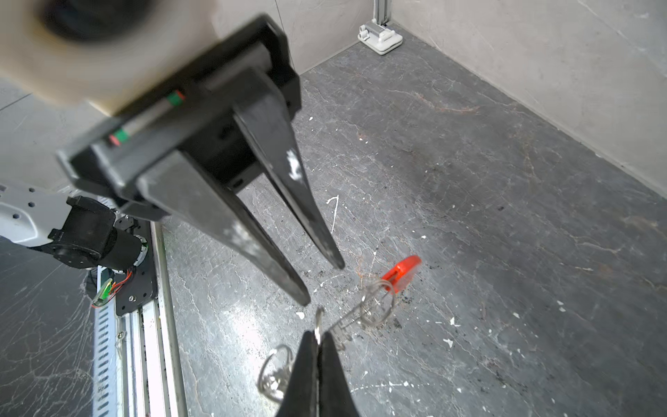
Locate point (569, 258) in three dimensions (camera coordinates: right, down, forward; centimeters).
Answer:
(33.2, 6.0, 30.9)

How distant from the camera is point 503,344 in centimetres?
28.4

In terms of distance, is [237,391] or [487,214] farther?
[487,214]

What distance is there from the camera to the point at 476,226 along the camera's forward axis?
350 millimetres

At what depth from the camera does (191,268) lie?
421 mm

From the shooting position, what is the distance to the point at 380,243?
1.209 ft

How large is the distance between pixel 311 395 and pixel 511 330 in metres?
0.34

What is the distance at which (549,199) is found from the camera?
34.6cm

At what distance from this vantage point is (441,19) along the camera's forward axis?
52.0 cm

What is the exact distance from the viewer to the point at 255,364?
331 millimetres

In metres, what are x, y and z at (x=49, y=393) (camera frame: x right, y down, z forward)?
(-0.431, 0.276, 0.373)

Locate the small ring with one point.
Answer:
(318, 321)

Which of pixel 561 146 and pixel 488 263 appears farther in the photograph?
pixel 561 146

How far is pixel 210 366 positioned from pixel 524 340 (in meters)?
0.42

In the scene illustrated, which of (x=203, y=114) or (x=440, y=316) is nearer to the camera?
(x=203, y=114)

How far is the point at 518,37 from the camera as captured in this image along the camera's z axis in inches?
16.00

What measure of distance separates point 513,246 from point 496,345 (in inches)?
5.03

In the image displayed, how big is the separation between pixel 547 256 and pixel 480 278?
0.302 feet
